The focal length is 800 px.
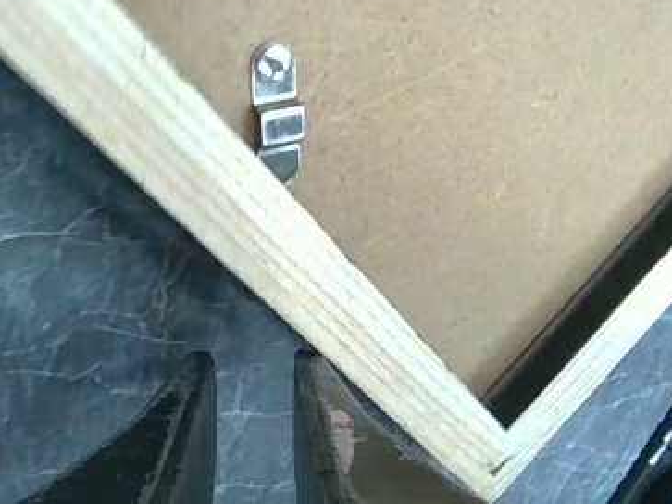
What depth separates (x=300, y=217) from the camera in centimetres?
13.4

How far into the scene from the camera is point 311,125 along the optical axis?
14.0cm

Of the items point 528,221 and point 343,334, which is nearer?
point 343,334

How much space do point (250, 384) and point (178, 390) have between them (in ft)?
0.144

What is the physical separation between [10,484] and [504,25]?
0.125m

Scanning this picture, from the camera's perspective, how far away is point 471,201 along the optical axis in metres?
0.167

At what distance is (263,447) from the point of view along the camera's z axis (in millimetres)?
171

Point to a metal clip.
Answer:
(276,119)

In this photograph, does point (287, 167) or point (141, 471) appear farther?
point (287, 167)

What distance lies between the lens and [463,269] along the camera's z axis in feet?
0.571

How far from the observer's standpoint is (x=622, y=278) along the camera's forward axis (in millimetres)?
198

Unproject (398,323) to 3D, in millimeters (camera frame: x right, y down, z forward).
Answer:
(12, 14, 157)

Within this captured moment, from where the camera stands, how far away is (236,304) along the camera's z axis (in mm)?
152

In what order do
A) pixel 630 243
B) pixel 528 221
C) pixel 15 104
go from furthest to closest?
1. pixel 630 243
2. pixel 528 221
3. pixel 15 104

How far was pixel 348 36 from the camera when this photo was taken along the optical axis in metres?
0.137

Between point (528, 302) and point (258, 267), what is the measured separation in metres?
0.080

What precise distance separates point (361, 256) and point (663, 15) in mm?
85

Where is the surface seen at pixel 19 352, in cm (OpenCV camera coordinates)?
(-5.4, 1.7, 13.2)
